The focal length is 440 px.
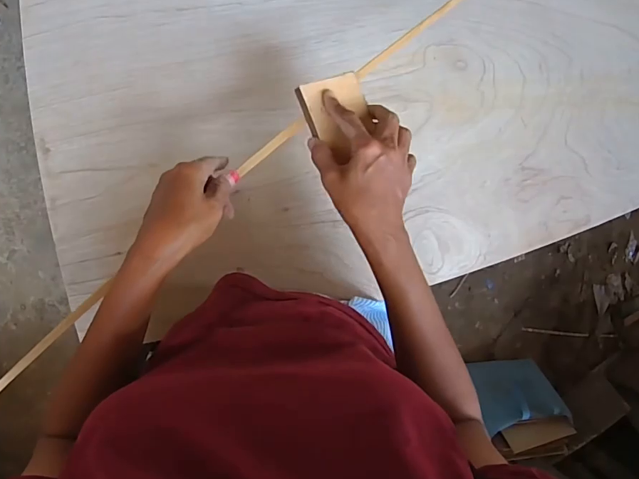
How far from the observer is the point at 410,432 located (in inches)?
9.08

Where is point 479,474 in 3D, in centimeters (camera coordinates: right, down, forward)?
(11.5, 15.3, 25.0)

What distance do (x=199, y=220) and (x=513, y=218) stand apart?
0.49 metres

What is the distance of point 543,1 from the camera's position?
2.183ft

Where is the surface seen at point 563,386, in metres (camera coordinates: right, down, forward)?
(0.923, 0.517, 1.372)

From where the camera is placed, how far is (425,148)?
0.60m

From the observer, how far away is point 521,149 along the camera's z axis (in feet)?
2.08

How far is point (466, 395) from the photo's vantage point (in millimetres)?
377

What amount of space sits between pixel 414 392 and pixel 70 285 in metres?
0.43

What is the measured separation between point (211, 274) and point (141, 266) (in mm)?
212

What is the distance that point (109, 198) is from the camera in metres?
0.49

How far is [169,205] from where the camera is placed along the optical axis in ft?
1.07

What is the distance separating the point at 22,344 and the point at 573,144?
1.55 m

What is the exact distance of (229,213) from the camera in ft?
1.31

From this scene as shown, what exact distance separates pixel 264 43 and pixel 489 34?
38.1 cm

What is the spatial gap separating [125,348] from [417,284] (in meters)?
0.25

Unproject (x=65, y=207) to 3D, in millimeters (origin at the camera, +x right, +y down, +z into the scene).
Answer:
(-311, -42, 476)

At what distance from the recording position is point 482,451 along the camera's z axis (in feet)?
1.01
